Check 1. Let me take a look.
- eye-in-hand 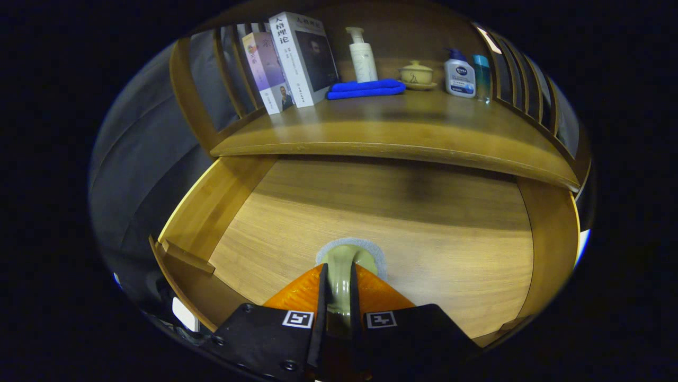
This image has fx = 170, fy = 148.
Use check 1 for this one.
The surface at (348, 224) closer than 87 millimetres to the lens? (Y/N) N.
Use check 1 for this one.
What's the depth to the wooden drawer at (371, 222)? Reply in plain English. 207 millimetres.
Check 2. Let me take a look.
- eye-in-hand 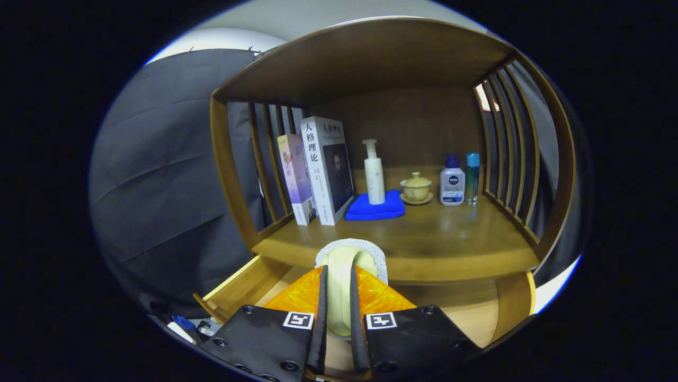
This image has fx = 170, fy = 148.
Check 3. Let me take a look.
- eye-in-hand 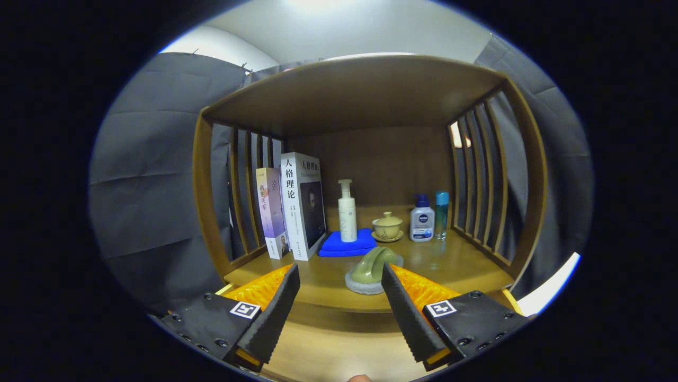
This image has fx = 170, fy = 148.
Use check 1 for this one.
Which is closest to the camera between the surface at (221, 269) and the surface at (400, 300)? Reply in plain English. The surface at (400, 300) is nearer.
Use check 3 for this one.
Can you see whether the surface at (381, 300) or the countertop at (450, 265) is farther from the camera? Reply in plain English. the countertop at (450, 265)
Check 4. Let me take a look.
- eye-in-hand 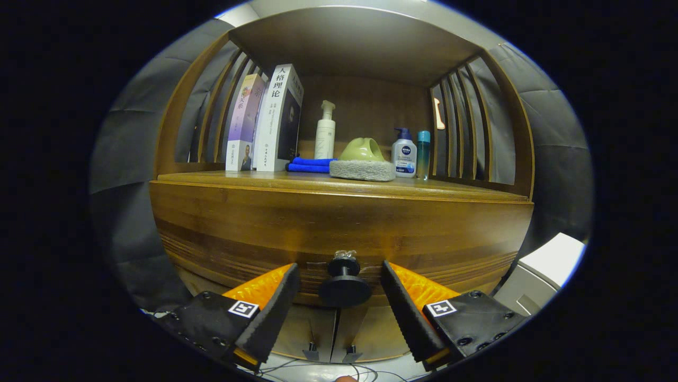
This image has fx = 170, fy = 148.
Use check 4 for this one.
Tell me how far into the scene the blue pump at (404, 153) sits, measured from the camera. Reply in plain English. About 381 millimetres.
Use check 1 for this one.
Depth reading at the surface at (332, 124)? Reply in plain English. About 179 millimetres from the camera.
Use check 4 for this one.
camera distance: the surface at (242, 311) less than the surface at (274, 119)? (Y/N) Y.
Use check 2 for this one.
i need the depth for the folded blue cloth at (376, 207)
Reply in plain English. It's roughly 385 millimetres from the lens.
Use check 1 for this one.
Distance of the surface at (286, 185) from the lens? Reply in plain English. Approximately 280 millimetres.
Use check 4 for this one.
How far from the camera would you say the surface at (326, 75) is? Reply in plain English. Approximately 422 millimetres.
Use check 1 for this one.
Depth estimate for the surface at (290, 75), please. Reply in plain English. Looks like 207 millimetres.
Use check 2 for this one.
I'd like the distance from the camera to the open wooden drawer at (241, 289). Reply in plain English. Approximately 252 millimetres.
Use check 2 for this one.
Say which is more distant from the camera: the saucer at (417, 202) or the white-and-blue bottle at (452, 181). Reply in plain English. The saucer.
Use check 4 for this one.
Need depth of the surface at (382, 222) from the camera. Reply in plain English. Looks like 136 millimetres.
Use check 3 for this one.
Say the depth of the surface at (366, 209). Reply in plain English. The camera is 528 millimetres from the surface at (366, 209).
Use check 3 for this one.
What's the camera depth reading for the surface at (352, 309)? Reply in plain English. Looks like 198 millimetres.
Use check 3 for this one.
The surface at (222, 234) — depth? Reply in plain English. 705 millimetres from the camera.
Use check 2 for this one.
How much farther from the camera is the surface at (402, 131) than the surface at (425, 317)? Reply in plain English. 382 millimetres more distance.
